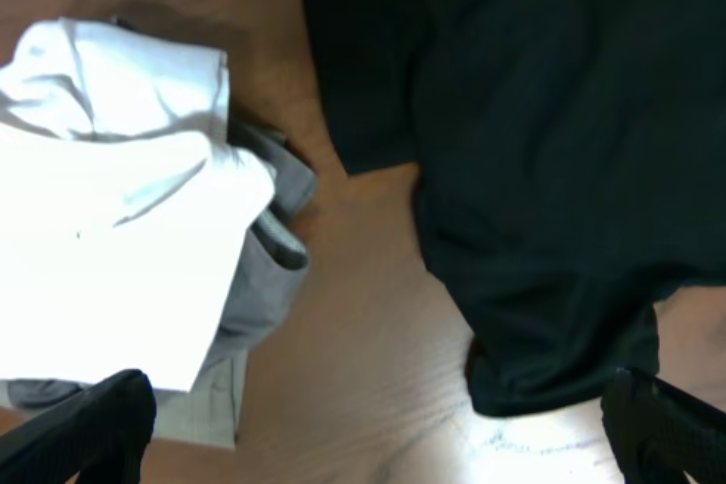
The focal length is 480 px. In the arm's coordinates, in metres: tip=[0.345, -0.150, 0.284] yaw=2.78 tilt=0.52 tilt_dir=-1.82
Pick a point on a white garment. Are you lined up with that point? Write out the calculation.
White garment: pixel (86, 199)
Spot straight below the gripper: (400, 289)
Offset right in the image ~ -0.181 m
Offset up in the image ~ 0.057 m
Image right, in the arm's axes = (cos(yaw), sin(yaw)) = (cos(2.78), sin(2.78)) = (-0.935, 0.354)
Image up, in the arm's axes = (-sin(yaw), cos(yaw)) = (-0.354, -0.935)
Move = offset right * image right + offset up * image up = -0.181 * (-0.935, 0.354) + 0.057 * (-0.354, -0.935) = (0.149, -0.117) m
Goal = tip + move = (0.345, -0.150) + (0.149, -0.117) = (0.494, -0.267) m
Length of the move = sqrt(0.149**2 + (-0.117)**2) = 0.189 m
Lined up (within 0.02 m)? 0.189 >= 0.02, so no
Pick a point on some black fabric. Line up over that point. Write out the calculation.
Black fabric: pixel (607, 95)
Spot straight below the gripper: (400, 289)
Offset right in the image ~ 0.162 m
Offset up in the image ~ 0.155 m
Image right, in the arm's axes = (cos(yaw), sin(yaw)) = (cos(2.78), sin(2.78)) = (-0.935, 0.354)
Image up, in the arm's axes = (-sin(yaw), cos(yaw)) = (-0.354, -0.935)
Move = offset right * image right + offset up * image up = 0.162 * (-0.935, 0.354) + 0.155 * (-0.354, -0.935) = (-0.206, -0.088) m
Goal = tip + move = (0.345, -0.150) + (-0.206, -0.088) = (0.139, -0.238) m
Length of the move = sqrt((-0.206)**2 + (-0.088)**2) = 0.224 m
Lined up to begin with (within 0.02 m)? 0.224 >= 0.02, so no
